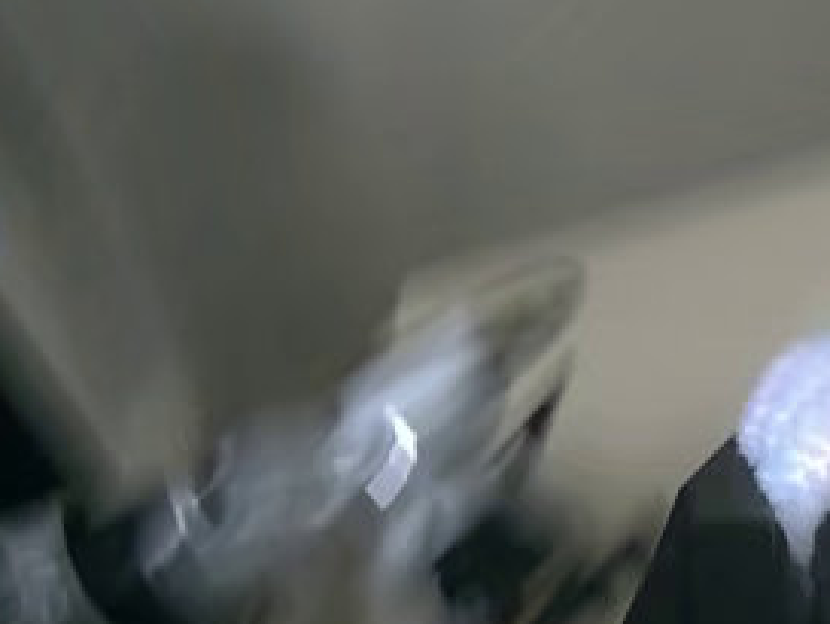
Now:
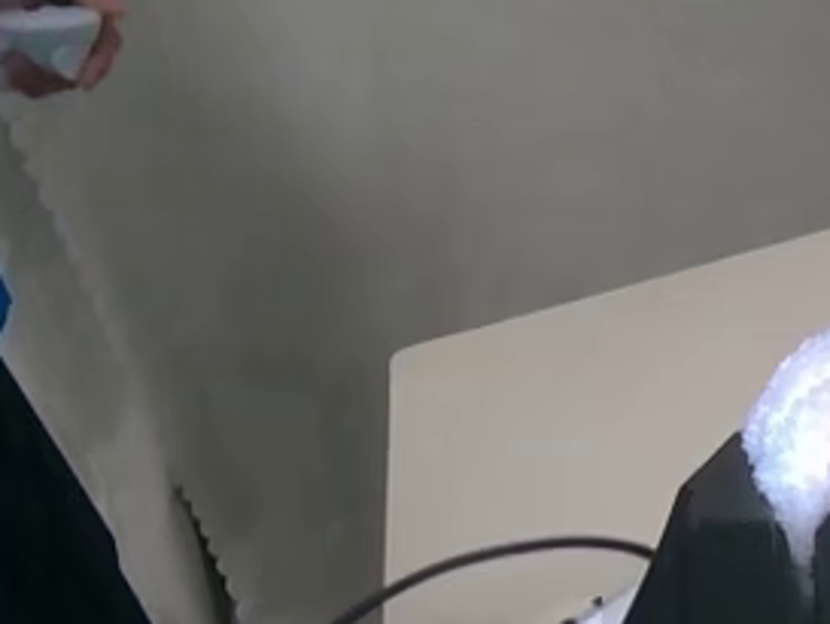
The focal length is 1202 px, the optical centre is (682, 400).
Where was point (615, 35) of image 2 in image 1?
out of view
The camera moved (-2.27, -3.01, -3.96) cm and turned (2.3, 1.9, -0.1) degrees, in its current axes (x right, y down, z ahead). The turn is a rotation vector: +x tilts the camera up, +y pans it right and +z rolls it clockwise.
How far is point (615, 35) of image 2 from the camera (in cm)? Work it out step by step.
Same point in image 1: out of view, so can't triangulate
Depth by eye ≈ 122.1 cm
